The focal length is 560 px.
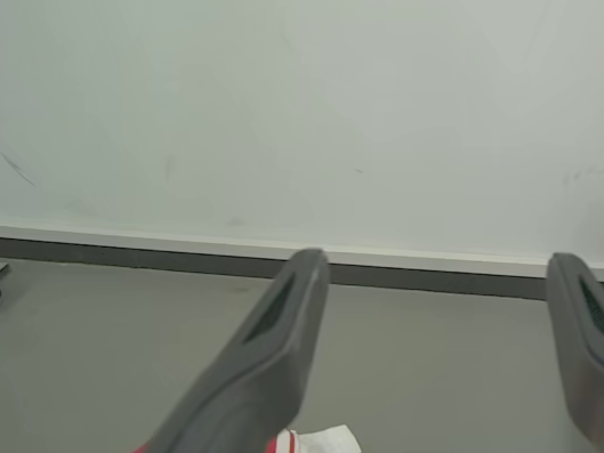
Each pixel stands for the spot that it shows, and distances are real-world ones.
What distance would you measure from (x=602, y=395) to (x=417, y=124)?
62.3cm

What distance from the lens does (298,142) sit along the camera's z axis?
0.743m

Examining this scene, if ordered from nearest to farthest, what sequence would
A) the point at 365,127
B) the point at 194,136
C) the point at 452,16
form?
the point at 452,16 < the point at 365,127 < the point at 194,136

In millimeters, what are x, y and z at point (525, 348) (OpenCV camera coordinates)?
(278, 156, 668)

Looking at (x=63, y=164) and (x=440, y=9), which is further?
(x=63, y=164)

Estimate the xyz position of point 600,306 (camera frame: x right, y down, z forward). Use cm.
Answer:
(4.8, 1.3, 8.4)

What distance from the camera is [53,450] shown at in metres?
0.687

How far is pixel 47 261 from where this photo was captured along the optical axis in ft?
3.371

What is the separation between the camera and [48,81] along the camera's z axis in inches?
32.78

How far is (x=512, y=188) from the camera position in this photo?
666 mm

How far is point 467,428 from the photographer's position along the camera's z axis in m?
0.591

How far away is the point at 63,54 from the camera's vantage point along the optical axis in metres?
0.799

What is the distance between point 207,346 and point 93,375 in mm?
139

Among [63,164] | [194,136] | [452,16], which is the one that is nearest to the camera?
[452,16]

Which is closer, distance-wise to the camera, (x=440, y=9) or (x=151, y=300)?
(x=440, y=9)

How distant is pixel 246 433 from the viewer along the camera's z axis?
80mm

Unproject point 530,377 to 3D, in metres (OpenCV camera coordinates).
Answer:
(0.268, 0.182, 0.630)

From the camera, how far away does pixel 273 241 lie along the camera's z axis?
0.847 metres

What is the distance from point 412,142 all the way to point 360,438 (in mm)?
352

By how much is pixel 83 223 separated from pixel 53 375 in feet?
0.836

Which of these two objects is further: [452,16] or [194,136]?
[194,136]

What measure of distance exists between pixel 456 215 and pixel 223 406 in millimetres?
670

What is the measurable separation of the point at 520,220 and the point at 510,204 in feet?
0.085
